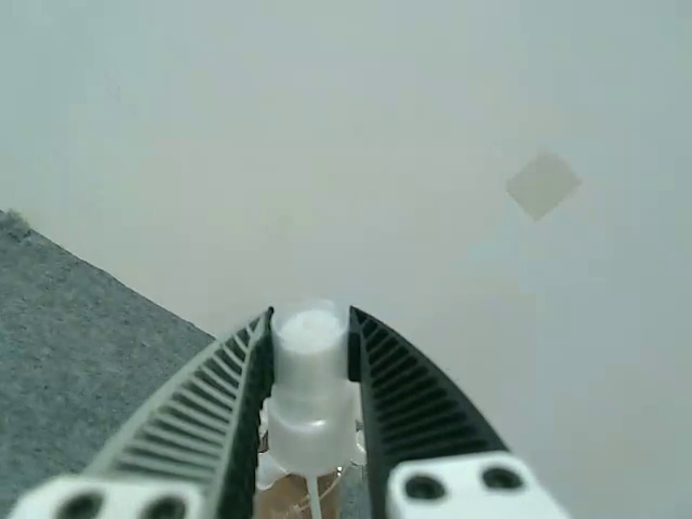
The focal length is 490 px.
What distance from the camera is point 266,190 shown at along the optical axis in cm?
52.9

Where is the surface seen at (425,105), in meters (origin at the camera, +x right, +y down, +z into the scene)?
(0.081, -0.159, 0.493)

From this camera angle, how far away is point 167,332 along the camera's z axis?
1.641ft

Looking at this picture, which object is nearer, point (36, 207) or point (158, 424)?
point (158, 424)

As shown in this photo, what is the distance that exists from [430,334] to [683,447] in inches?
15.19

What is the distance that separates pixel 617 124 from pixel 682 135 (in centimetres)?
6.2

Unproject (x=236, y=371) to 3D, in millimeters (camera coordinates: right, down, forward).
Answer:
(-24, 24, 107)

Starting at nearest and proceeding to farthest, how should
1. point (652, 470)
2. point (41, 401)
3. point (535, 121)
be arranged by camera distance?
point (41, 401) → point (535, 121) → point (652, 470)

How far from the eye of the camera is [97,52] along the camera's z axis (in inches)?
18.65

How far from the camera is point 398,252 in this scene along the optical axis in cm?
55.7

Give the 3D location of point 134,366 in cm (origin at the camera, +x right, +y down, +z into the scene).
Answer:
(-19.0, 9.3, 44.1)

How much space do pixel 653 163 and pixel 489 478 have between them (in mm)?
524

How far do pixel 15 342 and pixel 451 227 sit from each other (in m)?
0.42

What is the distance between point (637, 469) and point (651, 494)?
2.19 inches

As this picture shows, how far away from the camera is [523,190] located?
1.709ft

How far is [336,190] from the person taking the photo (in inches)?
20.96

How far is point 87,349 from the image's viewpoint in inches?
16.60

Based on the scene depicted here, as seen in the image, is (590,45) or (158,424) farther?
(590,45)

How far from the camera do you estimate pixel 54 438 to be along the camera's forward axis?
34.7 cm

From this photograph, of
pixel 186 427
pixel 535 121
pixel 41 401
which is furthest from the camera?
pixel 535 121

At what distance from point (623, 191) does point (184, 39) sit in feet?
1.55

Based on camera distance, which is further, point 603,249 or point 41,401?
point 603,249

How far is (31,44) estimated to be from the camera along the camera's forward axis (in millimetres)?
471
